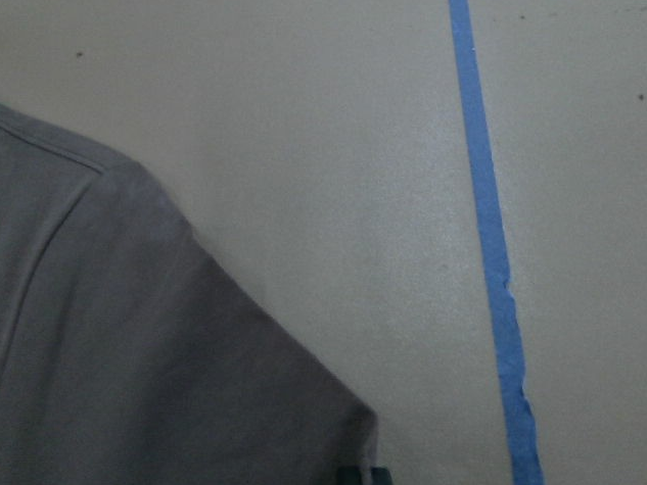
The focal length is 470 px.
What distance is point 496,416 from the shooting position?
168mm

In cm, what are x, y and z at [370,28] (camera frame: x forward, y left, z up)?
(25.9, -2.6, 11.8)

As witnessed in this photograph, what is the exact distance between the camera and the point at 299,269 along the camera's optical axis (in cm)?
20.1

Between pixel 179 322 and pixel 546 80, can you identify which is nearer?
pixel 179 322

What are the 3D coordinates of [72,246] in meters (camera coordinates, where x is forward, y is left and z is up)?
(0.218, 0.116, -0.002)

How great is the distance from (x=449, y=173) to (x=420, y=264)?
0.047m

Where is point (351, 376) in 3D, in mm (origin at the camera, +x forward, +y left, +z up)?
(180, -10, -51)

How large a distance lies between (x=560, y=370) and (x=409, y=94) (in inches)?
5.64

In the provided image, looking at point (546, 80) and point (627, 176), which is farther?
point (546, 80)

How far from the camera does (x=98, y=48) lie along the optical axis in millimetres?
276

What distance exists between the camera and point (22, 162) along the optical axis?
0.244 meters

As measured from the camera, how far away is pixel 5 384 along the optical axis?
193mm

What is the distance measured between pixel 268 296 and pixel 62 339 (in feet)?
0.291

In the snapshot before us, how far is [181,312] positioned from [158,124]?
0.349 feet

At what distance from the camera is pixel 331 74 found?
9.74 inches

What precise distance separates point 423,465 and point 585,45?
21.5 centimetres

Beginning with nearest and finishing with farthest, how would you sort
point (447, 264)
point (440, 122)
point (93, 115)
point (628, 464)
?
1. point (628, 464)
2. point (447, 264)
3. point (440, 122)
4. point (93, 115)

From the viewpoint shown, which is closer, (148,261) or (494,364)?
(494,364)

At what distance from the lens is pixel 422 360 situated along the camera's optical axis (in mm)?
179

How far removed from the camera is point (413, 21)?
257mm

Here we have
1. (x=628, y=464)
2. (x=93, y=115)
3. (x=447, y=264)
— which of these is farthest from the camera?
(x=93, y=115)

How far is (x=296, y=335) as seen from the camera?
0.620ft

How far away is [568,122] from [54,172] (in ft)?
0.822
